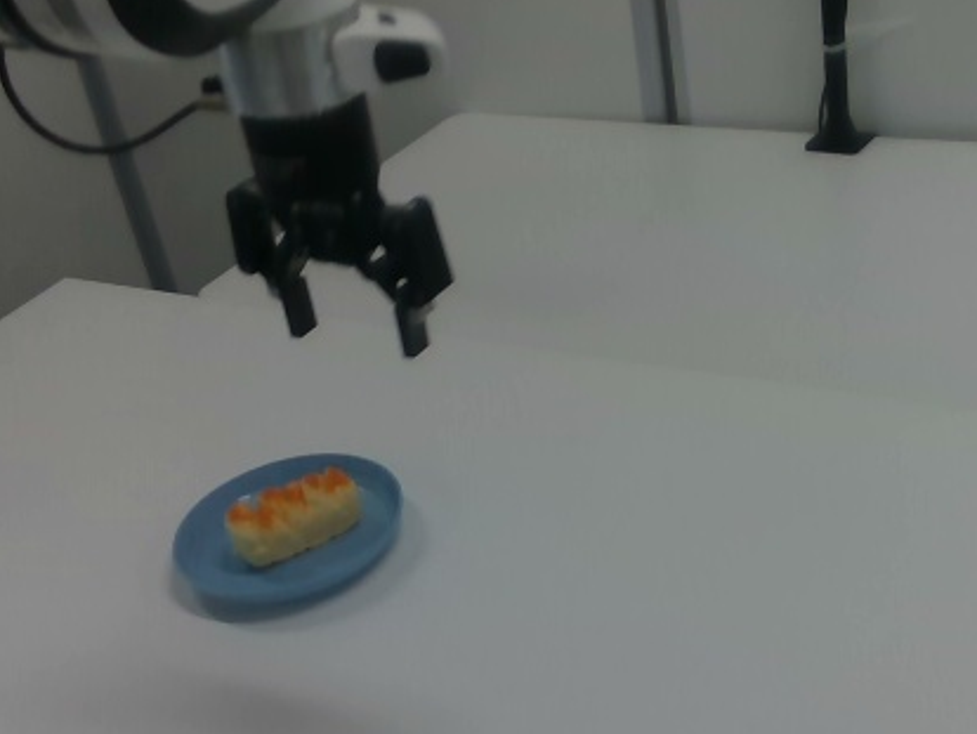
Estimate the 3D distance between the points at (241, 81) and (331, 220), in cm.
10.5
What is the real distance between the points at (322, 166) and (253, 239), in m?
0.109
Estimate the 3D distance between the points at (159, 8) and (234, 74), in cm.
11.0
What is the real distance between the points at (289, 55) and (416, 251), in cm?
13.5
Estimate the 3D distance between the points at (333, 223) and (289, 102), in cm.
8.9
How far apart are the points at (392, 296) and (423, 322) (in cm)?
2.8
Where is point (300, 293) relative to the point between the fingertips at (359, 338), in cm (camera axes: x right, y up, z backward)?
-4.0, 3.0, -0.6
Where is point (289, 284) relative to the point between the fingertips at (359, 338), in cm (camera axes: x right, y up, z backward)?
-4.6, 3.5, 0.4
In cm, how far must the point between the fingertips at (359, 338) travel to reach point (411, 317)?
6.0
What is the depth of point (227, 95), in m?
0.827
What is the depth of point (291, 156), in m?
0.837
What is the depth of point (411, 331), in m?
0.909
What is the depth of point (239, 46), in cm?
79.7
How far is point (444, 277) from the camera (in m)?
0.891
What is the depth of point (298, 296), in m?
0.950
